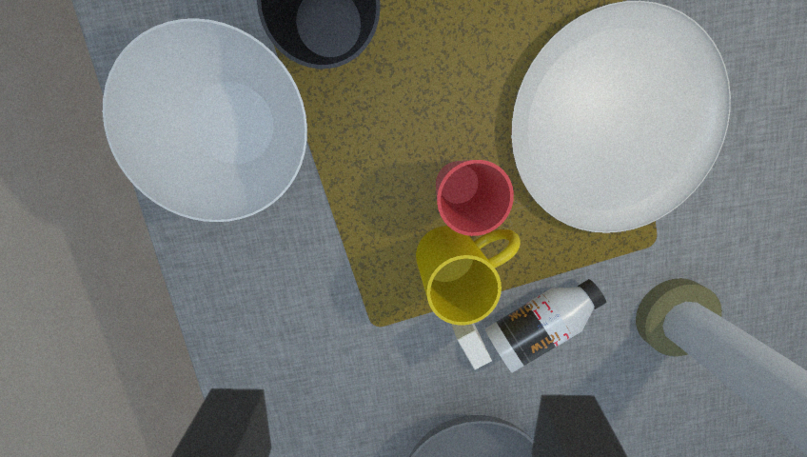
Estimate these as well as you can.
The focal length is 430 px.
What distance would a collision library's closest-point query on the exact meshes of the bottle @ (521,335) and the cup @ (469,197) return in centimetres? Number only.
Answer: 12
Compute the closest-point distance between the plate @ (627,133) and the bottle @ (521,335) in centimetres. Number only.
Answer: 5
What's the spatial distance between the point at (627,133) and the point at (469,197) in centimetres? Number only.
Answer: 17
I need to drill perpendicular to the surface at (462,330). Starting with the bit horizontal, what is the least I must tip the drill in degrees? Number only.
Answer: 1
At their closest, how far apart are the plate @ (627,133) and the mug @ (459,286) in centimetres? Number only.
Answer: 5
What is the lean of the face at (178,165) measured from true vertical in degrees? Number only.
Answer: 36
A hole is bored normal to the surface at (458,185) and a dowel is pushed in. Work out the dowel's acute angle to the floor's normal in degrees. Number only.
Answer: 0
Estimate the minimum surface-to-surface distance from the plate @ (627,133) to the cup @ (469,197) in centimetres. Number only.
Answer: 3
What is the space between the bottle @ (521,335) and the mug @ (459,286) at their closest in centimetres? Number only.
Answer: 6
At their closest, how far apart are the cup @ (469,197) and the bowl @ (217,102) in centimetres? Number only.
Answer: 12
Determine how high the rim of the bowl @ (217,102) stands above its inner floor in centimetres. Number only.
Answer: 7
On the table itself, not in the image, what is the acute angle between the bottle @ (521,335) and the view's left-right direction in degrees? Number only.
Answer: 33
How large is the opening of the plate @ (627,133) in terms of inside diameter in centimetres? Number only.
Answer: 22
